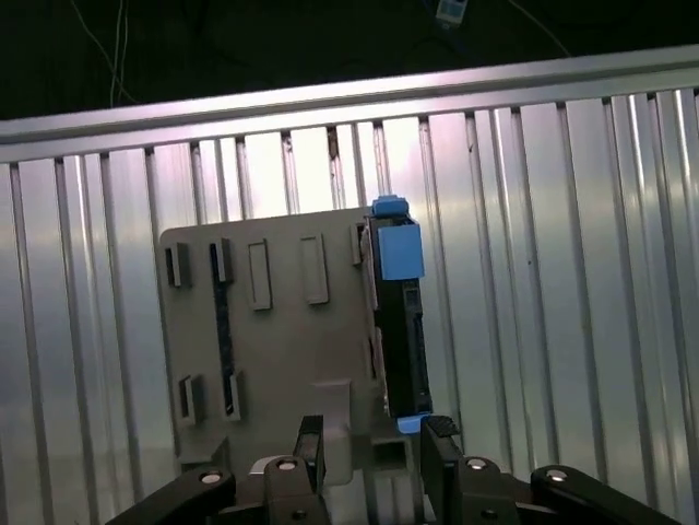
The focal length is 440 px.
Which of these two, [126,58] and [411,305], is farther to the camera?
[126,58]

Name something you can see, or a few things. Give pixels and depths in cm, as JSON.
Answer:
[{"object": "disk", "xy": [397, 317], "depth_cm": 21.5}, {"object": "holder", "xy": [273, 350], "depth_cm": 36.1}]

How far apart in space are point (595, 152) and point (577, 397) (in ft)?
0.693

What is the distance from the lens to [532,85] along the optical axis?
14.78 inches

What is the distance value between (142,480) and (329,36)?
1.196 metres

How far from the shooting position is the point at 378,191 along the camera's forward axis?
0.372m

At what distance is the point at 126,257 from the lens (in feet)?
1.225

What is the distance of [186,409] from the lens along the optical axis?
0.344 m

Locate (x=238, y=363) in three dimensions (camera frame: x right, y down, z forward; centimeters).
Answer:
(-9.0, 8.0, 36.2)

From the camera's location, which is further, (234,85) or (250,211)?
(234,85)

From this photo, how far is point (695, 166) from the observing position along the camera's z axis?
37.1 centimetres

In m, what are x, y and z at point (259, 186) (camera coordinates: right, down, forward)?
(-0.075, -0.070, 0.373)

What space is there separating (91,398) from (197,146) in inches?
9.38

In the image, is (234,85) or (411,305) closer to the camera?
(411,305)

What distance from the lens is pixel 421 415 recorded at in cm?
20.9

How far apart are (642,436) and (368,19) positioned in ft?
3.974

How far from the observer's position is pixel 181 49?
4.030 feet

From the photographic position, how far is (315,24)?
47.95 inches
